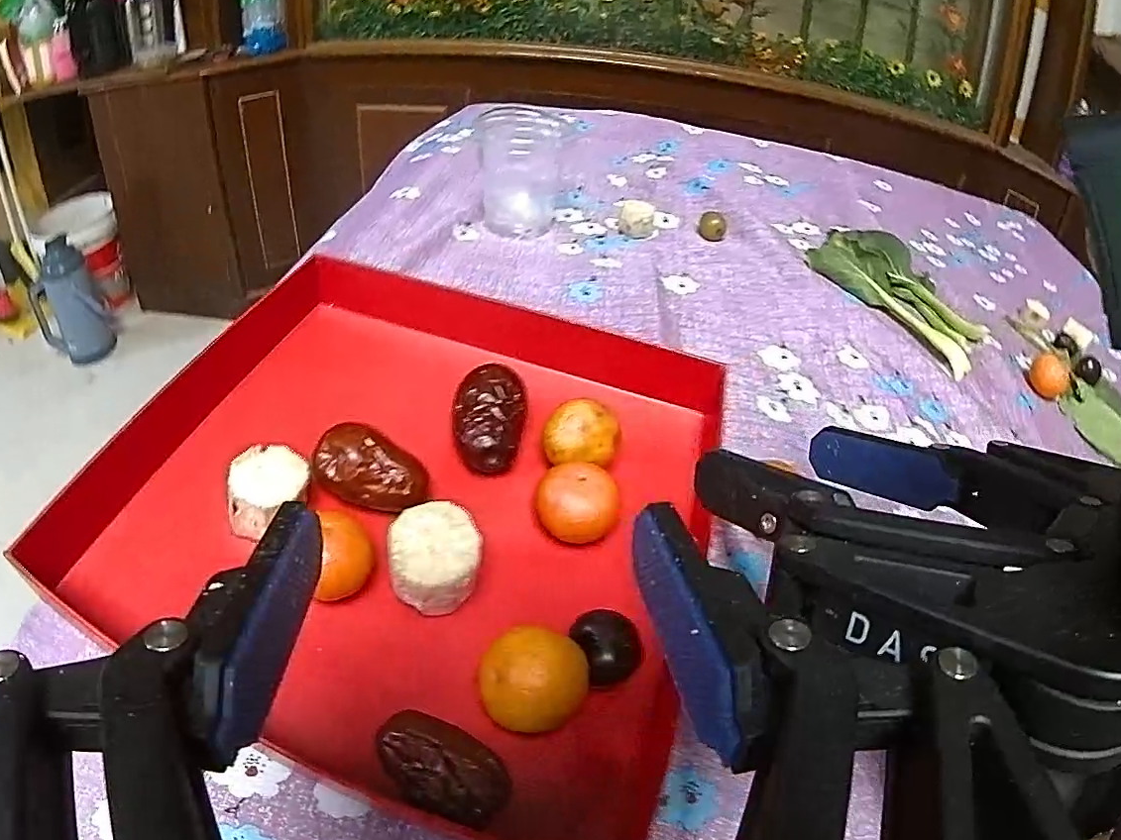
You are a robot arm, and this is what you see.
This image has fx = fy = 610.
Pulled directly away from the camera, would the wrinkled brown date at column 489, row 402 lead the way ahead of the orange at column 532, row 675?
yes
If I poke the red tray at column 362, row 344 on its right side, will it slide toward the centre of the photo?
no
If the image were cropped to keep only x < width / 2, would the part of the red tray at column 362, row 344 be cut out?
no
